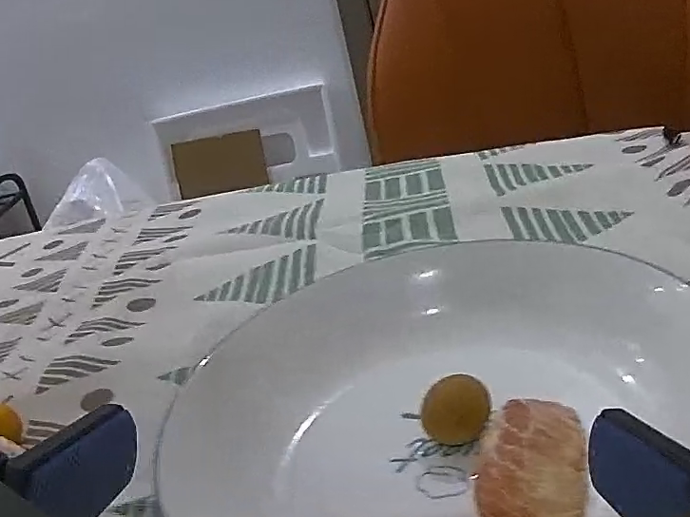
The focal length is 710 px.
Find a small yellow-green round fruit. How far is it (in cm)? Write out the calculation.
Location: (455, 409)
Edge pixels: (438, 446), (471, 376)
Size in pixels = √((471 - 438)² + (446 - 376)²) = 77 px
True size ≈ 2.9 cm
Distance from the camera = focal length · true size / size in pixels = 710 · 2.9 / 77 = 26.7 cm
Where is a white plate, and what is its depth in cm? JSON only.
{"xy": [529, 299], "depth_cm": 30.4}
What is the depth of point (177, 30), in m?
1.742
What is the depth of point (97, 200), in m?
1.721
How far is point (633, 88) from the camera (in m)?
0.760
